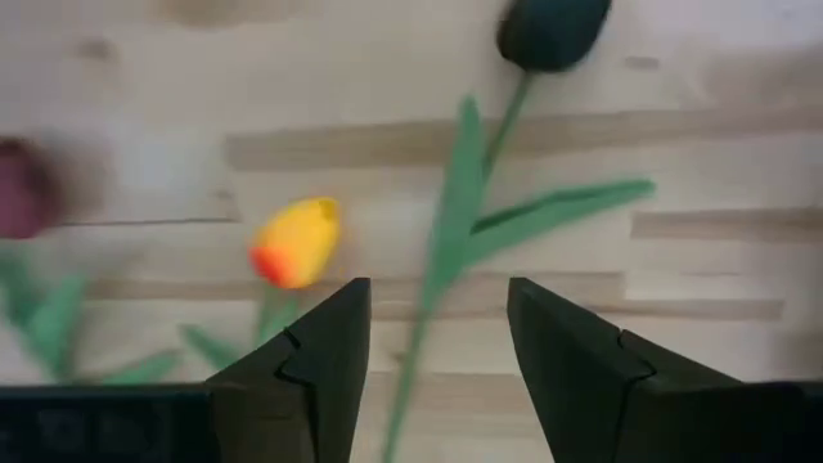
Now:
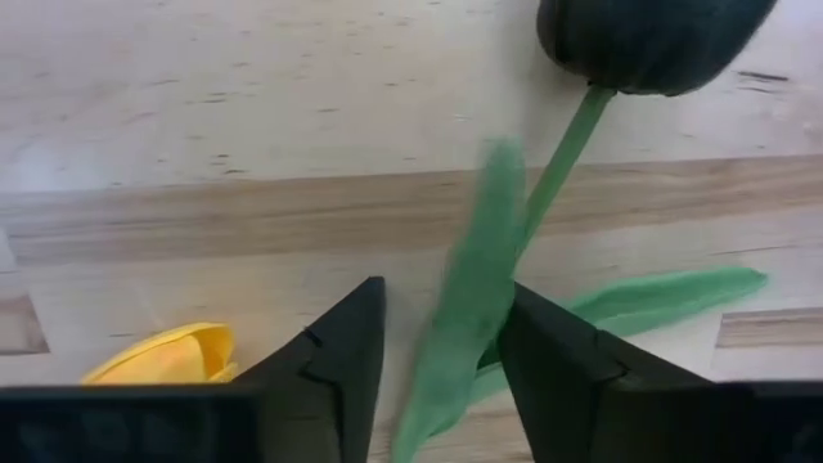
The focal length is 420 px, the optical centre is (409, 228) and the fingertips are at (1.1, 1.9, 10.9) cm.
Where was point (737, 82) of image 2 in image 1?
[626, 64]
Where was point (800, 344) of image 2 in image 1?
[690, 235]
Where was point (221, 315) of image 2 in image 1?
[333, 195]
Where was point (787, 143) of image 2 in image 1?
[662, 100]
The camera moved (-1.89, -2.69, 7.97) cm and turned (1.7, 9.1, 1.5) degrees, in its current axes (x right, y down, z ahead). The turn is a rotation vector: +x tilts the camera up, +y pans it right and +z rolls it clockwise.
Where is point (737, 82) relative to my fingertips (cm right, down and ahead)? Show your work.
Same point in image 1: (626, 64)
Lens distortion: small
Corrected for the turn = (626, 64) rotated by (-1.7, -9.1, -1.5) degrees = (542, 84)
Parallax in x = 542 - 737 = -195 px
Pixels from centre = 542 - 409 = 133 px
Depth = (focal length × move right - pixels from centre × move ahead) / parallax = (420 × (-1.89) - 133 × 7.97) / (-195) = (-793.8 - 1060.01) / (-195) = -1853.81 / (-195) = 9.5 cm
Right of the camera = (x - centre x) × depth / focal length = (737 - 409) × 9.5 / 420 = 7.4 cm
Down from the camera = (y - centre y) × depth / focal length = (82 - 228) × 9.5 / 420 = -3.3 cm
From the fingertips = (right, down, depth) - fingertips = (7.4, -3.3, 9.5) - (1.1, 1.9, 10.9) = (6.3, -5.2, -1.4) cm
Between the fingers? no
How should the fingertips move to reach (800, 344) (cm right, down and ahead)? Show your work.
Same point in image 1: (690, 235)
Lens distortion: small
Corrected for the turn = (690, 235) rotated by (-1.7, -9.1, -1.5) degrees = (602, 240)
Parallax in x = 602 - 800 = -198 px
Pixels from centre = 602 - 409 = 193 px
Depth = (focal length × move right - pixels from centre × move ahead) / parallax = (420 × (-1.89) - 193 × 7.97) / (-198) = (-793.8 - 1538.21) / (-198) = -2332.01 / (-198) = 11.8 cm
Right of the camera = (x - centre x) × depth / focal length = (800 - 409) × 11.8 / 420 = 11.0 cm
Down from the camera = (y - centre y) × depth / focal length = (344 - 228) × 11.8 / 420 = 3.3 cm
From the fingertips = (right, down, depth) - fingertips = (11.0, 3.3, 11.8) - (1.1, 1.9, 10.9) = (9.9, 1.4, 0.9) cm
Between the fingers? no
